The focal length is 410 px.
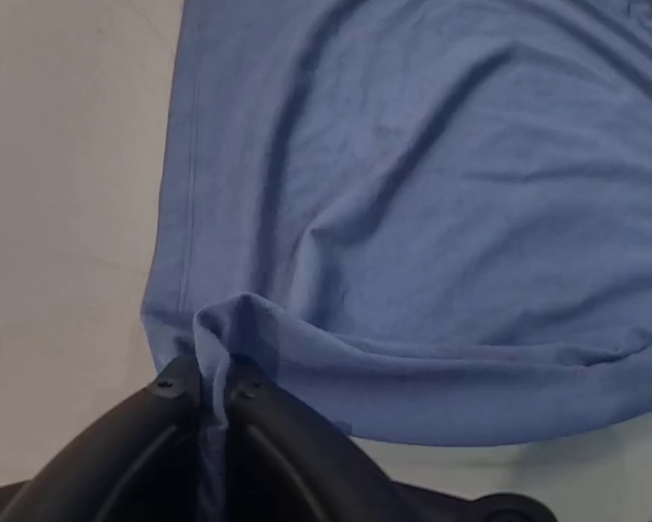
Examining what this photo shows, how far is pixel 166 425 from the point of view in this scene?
80 mm

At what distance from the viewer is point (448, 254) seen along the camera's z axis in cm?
21.2

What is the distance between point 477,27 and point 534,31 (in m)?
0.07

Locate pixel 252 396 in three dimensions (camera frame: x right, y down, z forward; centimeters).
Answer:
(-1.6, 3.2, 9.3)

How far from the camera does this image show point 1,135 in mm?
217

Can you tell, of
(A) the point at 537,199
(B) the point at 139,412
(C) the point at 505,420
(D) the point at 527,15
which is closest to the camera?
(B) the point at 139,412

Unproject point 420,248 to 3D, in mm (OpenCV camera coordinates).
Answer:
(50, -5, 217)

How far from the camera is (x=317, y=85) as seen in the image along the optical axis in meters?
0.26

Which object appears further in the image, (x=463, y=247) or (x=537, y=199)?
(x=537, y=199)

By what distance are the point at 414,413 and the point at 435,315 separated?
4.7cm

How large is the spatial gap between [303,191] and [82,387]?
0.507ft

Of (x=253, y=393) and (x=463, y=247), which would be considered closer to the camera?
(x=253, y=393)

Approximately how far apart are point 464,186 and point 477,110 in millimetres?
66

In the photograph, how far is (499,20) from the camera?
0.31 m

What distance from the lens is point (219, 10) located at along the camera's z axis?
0.29m

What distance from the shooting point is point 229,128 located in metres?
0.24

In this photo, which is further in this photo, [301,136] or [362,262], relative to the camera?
[301,136]

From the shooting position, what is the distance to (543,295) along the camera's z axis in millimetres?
205

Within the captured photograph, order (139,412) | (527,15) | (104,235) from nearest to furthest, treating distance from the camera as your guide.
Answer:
(139,412), (104,235), (527,15)

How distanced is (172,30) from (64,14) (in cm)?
12.5

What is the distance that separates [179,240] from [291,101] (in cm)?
11.9

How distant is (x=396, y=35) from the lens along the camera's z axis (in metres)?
0.29

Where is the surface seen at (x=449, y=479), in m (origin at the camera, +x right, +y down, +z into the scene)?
(0.063, 0.103, 0.178)
